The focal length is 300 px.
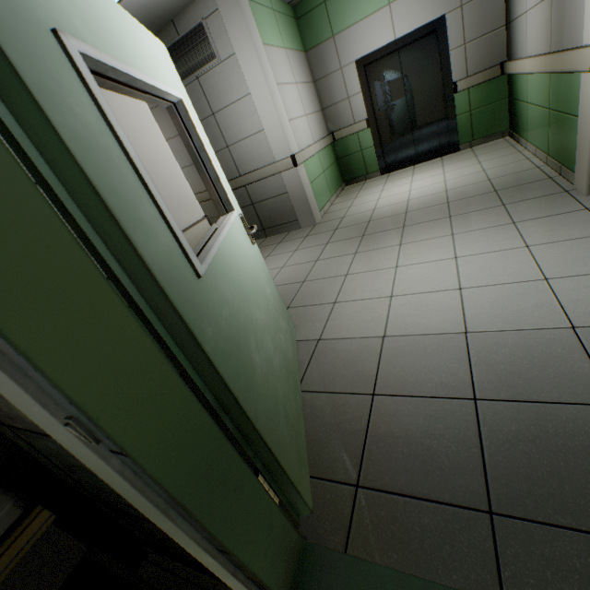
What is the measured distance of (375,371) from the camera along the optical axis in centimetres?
183

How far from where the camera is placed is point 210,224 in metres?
2.04

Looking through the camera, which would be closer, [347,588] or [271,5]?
[347,588]

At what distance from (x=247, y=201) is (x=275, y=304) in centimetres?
372

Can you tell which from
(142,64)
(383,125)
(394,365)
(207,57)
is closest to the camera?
(142,64)

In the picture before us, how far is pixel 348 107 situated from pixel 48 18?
248 inches

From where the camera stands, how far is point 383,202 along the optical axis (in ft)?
15.4

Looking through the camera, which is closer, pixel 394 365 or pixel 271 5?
pixel 394 365

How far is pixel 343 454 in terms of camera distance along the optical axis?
1.46 meters

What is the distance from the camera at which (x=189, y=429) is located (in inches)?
30.5

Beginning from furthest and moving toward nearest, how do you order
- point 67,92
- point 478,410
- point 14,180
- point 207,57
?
point 207,57 > point 478,410 > point 67,92 > point 14,180

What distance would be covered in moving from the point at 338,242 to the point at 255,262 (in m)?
2.21

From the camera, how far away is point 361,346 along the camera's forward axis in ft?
6.79

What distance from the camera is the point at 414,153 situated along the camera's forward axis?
6.04 m

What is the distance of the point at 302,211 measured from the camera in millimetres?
4973

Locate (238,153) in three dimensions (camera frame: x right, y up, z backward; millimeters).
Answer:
(-926, 2310, -4816)

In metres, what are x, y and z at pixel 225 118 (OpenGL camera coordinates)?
(-1.08, 2.74, -4.57)

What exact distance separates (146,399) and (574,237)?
9.73ft

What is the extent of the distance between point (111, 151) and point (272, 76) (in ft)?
14.7

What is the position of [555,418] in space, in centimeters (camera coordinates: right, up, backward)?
(111, -52, -125)

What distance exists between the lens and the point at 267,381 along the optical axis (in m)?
1.29

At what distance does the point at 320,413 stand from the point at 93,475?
113cm

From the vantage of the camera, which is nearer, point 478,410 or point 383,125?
point 478,410
